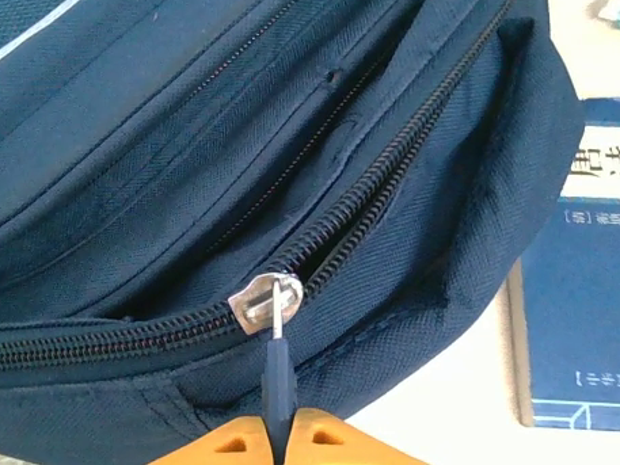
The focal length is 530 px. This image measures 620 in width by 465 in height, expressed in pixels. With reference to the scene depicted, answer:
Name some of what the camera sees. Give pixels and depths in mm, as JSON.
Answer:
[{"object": "slider", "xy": [267, 305], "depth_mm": 106}]

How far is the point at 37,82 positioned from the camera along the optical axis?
0.511 feet

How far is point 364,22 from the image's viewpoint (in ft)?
0.597

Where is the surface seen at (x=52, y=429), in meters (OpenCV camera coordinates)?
(-0.065, 0.050, 0.127)

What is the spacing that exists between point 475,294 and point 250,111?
0.287 feet

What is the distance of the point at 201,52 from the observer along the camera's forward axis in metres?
0.159

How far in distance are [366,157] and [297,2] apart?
0.231ft

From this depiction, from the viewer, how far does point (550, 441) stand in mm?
189

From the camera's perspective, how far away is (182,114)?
6.30 inches

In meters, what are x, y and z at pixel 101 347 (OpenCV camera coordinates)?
(-0.048, 0.026, 0.117)

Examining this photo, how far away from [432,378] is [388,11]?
0.131 metres

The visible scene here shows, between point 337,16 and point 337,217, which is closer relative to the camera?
point 337,217

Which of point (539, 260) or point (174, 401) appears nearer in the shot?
point (174, 401)

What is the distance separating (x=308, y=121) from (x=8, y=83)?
3.65 inches

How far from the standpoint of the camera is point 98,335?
0.117 meters

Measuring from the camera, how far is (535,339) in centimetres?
19.0

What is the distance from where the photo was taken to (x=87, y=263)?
0.505 feet

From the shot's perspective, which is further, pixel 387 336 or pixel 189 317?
pixel 387 336
